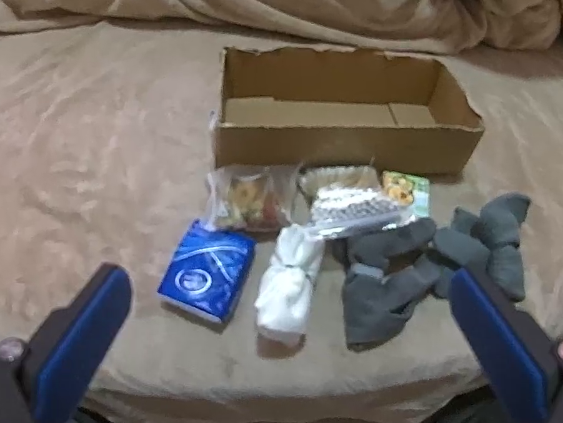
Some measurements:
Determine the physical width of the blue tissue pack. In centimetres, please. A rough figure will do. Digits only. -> 6
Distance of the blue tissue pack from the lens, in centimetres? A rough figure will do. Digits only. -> 28
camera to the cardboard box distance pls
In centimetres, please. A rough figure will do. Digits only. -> 43
